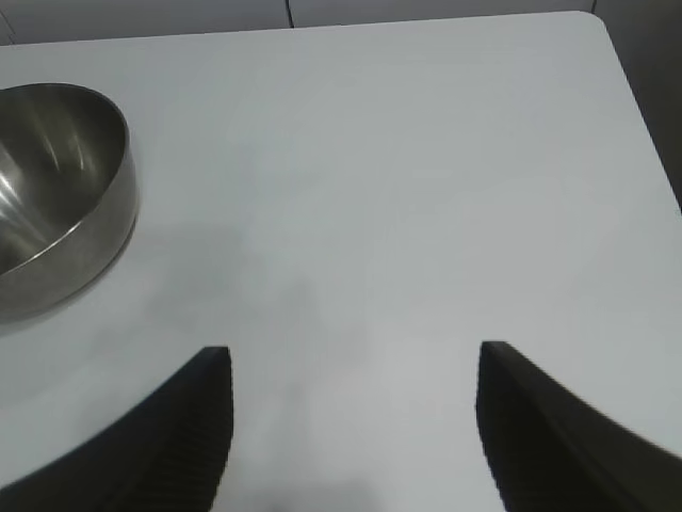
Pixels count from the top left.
Query: Along the viewing direction, how far away is pixel [125, 292]? [cm] Tell me briefly.
Result: Approximately 39.2 cm.
Query: Along the viewing direction, how far away is pixel [236, 125]? [cm] Tell me briefly.
Result: Approximately 51.4 cm.
Query: Along the viewing direction, how far away is pixel [223, 289]? [cm] Tell me briefly.
Result: Approximately 38.8 cm.
